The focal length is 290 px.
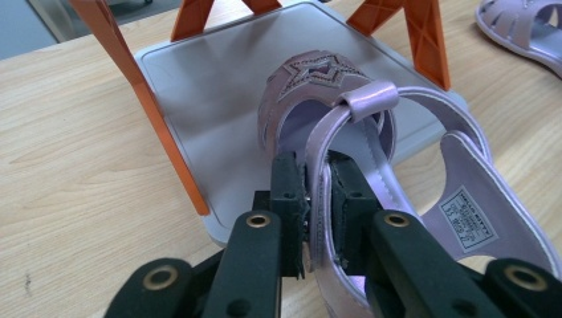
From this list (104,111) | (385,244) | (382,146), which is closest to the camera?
(385,244)

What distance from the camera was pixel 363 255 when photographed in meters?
0.07

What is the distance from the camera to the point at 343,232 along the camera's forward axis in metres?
0.07

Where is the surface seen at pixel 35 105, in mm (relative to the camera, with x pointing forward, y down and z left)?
(286, -54, 247)

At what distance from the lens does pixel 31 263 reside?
0.19 m

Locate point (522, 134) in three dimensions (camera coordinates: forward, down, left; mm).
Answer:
(240, -21, -204)

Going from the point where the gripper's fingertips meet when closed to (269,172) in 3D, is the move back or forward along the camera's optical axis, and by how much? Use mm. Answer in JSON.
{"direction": "forward", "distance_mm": 103}

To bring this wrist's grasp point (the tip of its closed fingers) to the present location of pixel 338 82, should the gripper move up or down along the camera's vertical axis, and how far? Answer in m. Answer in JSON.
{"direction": "up", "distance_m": 0.038}

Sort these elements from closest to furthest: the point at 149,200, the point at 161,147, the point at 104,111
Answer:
the point at 149,200 < the point at 161,147 < the point at 104,111

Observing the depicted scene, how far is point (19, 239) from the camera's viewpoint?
0.20 m

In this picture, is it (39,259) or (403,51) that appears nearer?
(39,259)

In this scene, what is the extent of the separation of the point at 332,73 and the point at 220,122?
0.15m

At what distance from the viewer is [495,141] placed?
237mm

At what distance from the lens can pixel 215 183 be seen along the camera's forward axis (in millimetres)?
211

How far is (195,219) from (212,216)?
0.065ft

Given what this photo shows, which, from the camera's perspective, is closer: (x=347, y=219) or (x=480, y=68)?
(x=347, y=219)

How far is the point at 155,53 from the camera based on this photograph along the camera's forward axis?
31.7 cm

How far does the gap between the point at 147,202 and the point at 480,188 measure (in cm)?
20.8

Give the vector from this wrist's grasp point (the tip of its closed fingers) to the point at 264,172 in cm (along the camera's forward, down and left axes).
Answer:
(10.3, 0.3, 2.2)

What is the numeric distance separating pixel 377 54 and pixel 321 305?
0.806 feet

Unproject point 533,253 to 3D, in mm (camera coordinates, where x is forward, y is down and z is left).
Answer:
(69, 23, -61)

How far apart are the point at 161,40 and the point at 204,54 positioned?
83 mm

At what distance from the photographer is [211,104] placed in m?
0.26

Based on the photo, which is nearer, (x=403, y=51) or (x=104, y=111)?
(x=104, y=111)

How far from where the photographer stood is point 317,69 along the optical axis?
0.417 ft

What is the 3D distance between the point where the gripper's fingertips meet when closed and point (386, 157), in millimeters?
48
